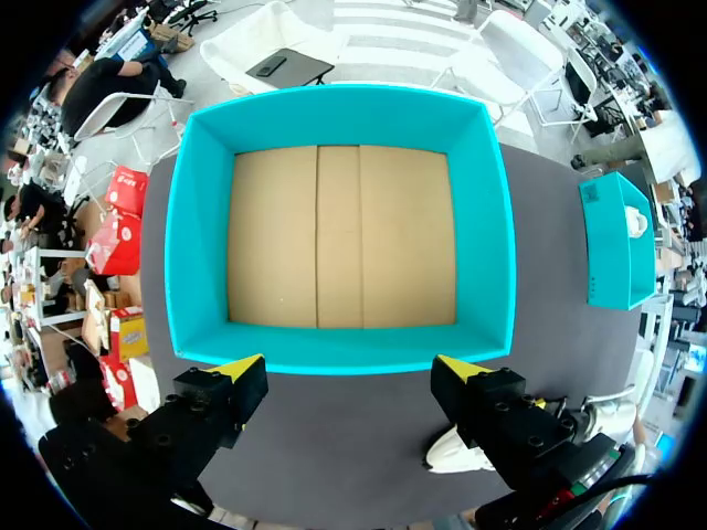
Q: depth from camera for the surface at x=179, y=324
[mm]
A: around 205 millimetres
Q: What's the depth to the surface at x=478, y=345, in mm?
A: around 227 millimetres
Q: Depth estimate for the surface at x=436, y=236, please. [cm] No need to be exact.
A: around 34 centimetres
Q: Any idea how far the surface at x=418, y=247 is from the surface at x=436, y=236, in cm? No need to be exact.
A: around 4 centimetres
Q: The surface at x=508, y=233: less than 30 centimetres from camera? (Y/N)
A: Y
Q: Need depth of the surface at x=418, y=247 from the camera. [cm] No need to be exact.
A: around 33 centimetres
